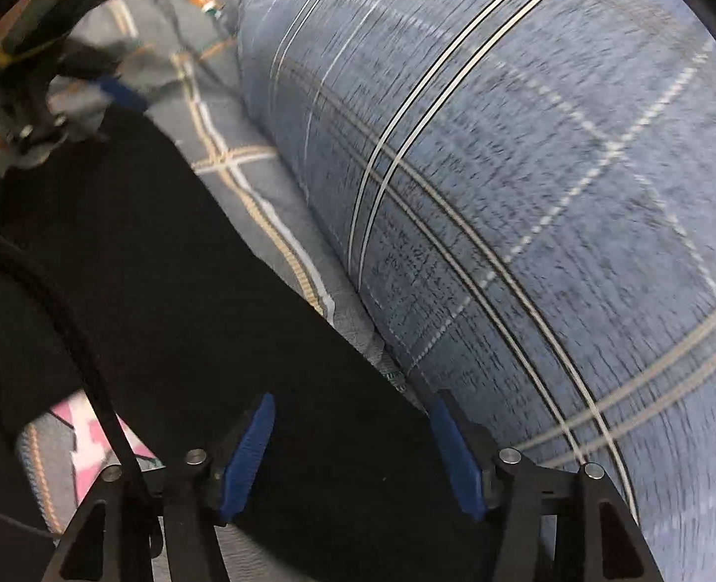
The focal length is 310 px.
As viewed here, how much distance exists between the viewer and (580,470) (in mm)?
62

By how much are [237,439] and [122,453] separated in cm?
4.0

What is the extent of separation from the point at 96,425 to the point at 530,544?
19.0 centimetres

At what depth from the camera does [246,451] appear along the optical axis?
8.7cm

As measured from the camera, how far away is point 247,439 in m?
0.090

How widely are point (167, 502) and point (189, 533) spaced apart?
0.013 metres

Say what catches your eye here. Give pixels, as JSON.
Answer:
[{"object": "black cable", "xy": [89, 362]}, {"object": "sheet", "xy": [248, 188]}, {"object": "pants", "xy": [173, 287]}]

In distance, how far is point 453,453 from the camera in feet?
0.293

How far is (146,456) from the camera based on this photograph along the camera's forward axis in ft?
0.392

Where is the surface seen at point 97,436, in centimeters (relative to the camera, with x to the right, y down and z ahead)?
(-13.8, 7.3, 10.3)

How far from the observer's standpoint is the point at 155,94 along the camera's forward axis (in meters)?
0.235

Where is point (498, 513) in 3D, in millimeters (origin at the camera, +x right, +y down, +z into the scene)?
(37, 55, 57)

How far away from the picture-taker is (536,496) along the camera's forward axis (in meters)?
0.058

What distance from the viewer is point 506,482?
0.068 meters
